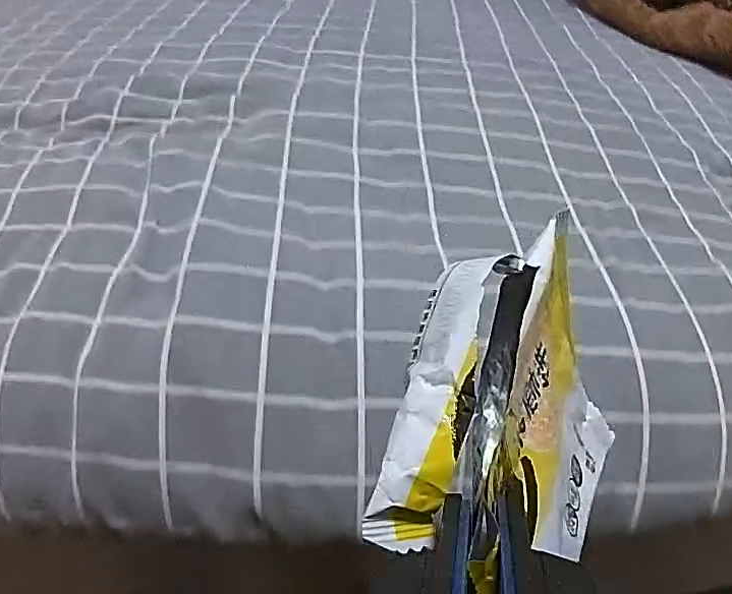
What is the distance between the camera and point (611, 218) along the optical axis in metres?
0.411

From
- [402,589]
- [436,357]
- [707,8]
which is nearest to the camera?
[402,589]

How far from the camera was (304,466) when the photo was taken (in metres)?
0.283

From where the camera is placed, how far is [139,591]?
0.398 m

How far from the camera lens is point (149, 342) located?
0.303 meters

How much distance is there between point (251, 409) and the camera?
0.290 m

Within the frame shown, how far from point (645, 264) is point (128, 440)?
0.320m

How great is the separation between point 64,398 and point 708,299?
375 mm

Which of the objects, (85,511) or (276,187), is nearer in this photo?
(85,511)

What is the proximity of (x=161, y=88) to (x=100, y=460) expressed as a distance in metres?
0.331

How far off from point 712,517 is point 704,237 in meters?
0.212

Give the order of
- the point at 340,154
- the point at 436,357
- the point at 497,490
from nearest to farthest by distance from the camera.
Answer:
1. the point at 497,490
2. the point at 436,357
3. the point at 340,154

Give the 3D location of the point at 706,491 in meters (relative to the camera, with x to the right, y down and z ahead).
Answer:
(0.181, 0.103, 0.288)

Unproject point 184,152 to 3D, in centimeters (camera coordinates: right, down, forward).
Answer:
(-12.9, -10.3, 42.2)

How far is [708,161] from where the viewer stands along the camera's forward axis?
1.634 ft

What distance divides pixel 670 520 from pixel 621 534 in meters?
0.028

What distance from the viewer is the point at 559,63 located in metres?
0.622

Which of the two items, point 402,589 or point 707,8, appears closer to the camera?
point 402,589

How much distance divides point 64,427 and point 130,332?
5.9cm

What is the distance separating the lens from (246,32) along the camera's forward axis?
23.63 inches

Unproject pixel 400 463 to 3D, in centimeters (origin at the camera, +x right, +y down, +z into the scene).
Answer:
(0.6, 3.1, 11.5)

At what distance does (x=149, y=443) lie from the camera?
28.3cm
